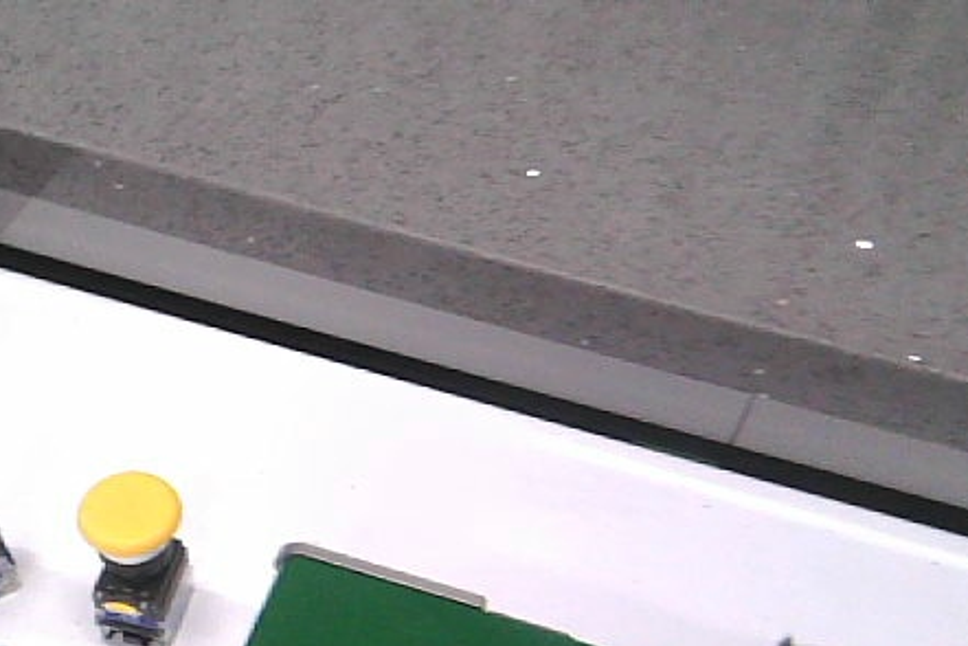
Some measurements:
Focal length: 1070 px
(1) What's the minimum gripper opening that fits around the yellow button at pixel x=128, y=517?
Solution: 0.035 m
